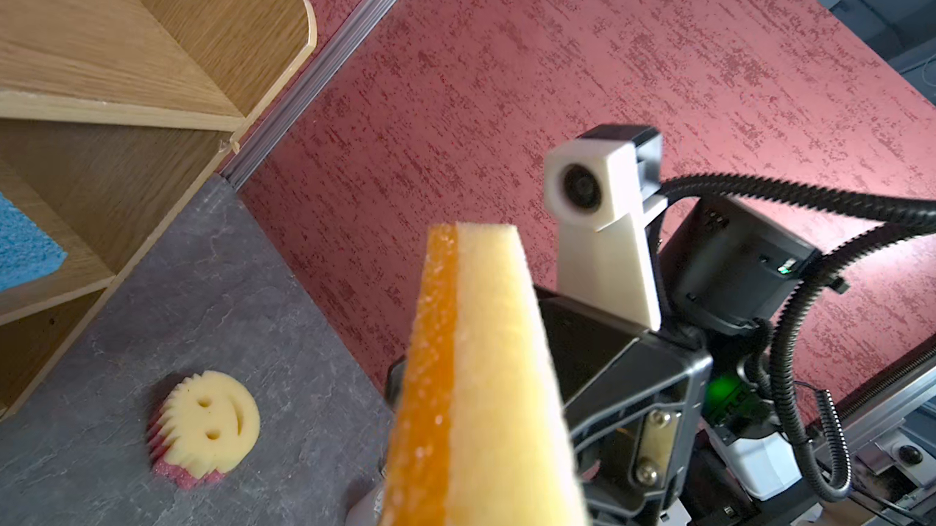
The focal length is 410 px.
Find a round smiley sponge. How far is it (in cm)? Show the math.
Position in the image: (206, 424)
Opposite edges: (162, 404), (243, 458)
Apparent span = √((243 − 162)² + (458 − 404)²) = 97 px
Real span ≈ 9.5 cm
Depth = focal length × real span / apparent span = 410 × 9.5 / 97 = 40.2 cm
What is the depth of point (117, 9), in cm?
23.7
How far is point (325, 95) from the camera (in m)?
0.840
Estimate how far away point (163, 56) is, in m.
0.241
